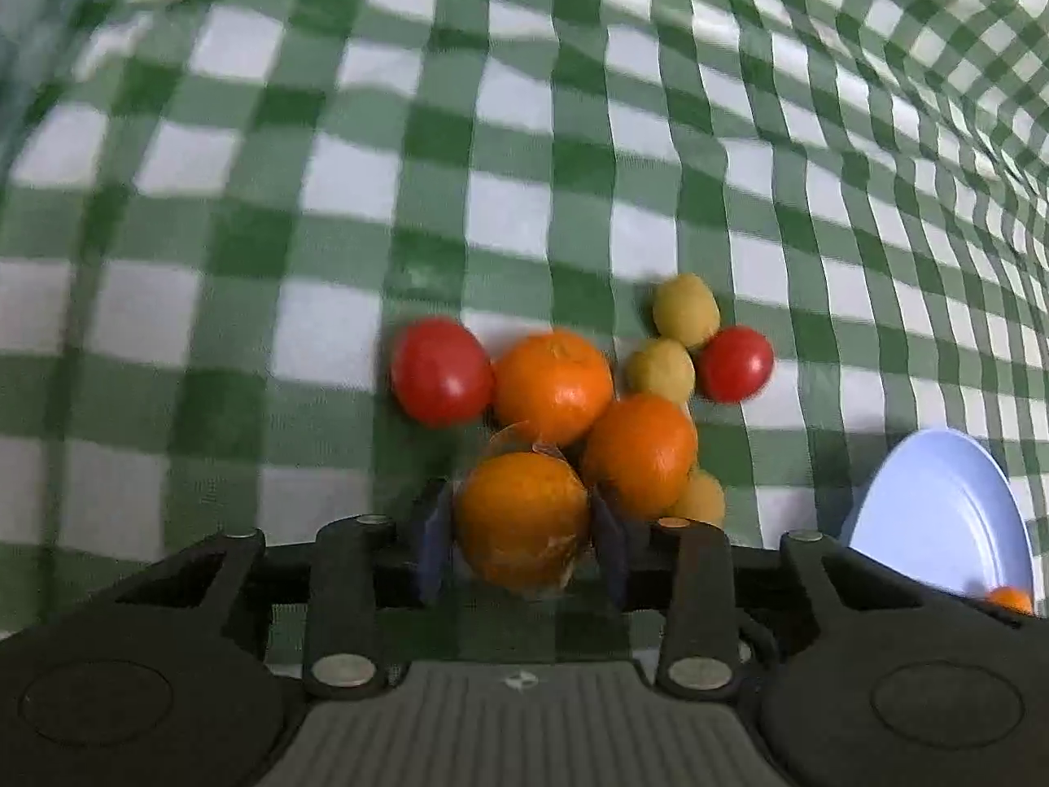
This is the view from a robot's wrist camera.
Prompt: Which one is closer up, the tan fruit at pixel x=702, y=500 or the blue plate?
Response: the tan fruit

Prompt: Does the yellow-green fruit at pixel x=684, y=309 measure less than 5 cm from side to side?
Response: yes

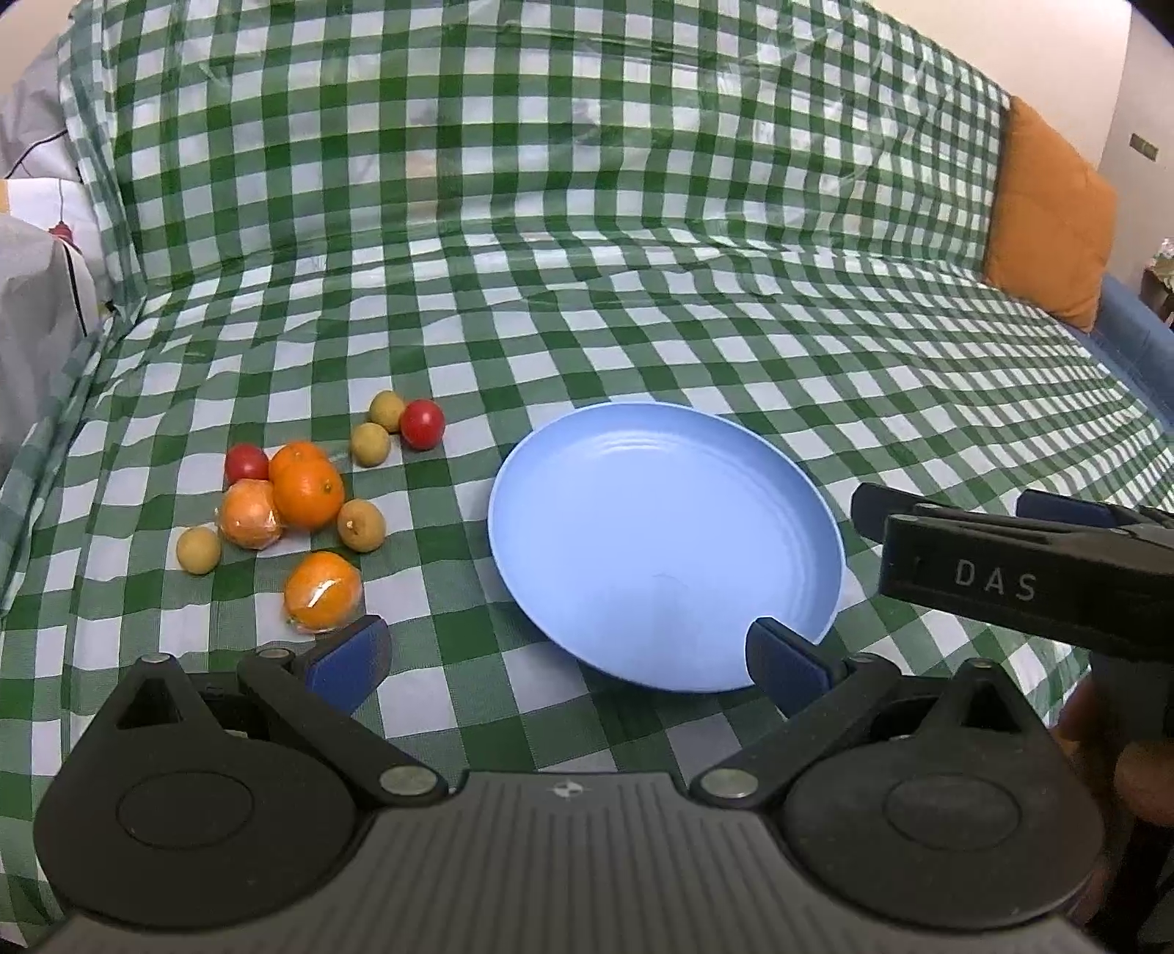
Prompt: Which one is closer up, the small yellowish fruit at pixel x=360, y=521 or the red tomato at pixel x=422, y=422?
Response: the small yellowish fruit

Prompt: Does the red tomato at pixel x=422, y=422 measure less than 1.9 cm from side to side?
Response: no

